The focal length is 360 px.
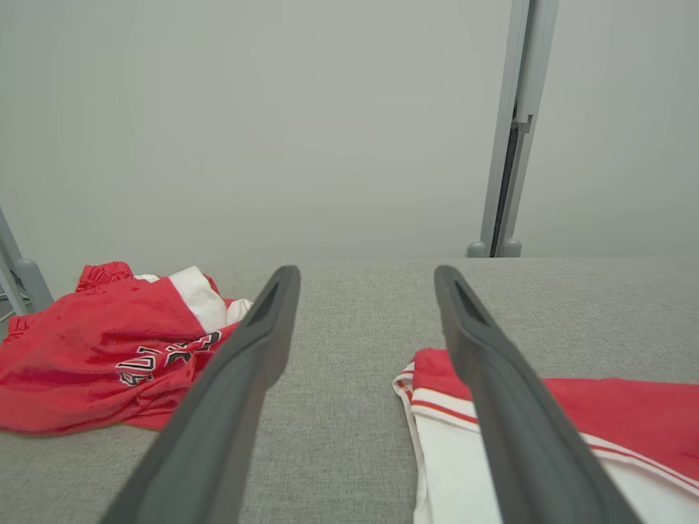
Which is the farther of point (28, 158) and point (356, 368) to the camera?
point (28, 158)

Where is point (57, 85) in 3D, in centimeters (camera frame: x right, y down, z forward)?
(-54.1, -32.8, 68.0)

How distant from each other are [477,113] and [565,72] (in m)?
0.174

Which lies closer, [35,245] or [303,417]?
[303,417]

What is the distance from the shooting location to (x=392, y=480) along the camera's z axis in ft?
0.629

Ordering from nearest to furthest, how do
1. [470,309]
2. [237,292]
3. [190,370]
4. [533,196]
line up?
1. [470,309]
2. [190,370]
3. [237,292]
4. [533,196]

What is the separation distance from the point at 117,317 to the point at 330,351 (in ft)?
0.515

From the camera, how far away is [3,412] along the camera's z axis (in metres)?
0.239

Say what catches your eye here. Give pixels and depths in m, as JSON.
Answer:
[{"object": "jersey", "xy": [678, 429], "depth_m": 0.187}, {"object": "counter", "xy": [641, 313], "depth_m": 0.310}]

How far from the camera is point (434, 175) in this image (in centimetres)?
70.9

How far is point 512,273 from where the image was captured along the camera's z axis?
40.3 centimetres

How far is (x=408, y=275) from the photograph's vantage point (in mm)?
412

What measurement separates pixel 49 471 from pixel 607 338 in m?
0.419

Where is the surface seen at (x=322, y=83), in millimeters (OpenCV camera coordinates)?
(-46, -325, 651)

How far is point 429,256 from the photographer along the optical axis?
77.8 cm

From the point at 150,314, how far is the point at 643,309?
0.437 m

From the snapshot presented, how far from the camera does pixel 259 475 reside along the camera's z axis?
0.200 m

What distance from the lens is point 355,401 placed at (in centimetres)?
24.4
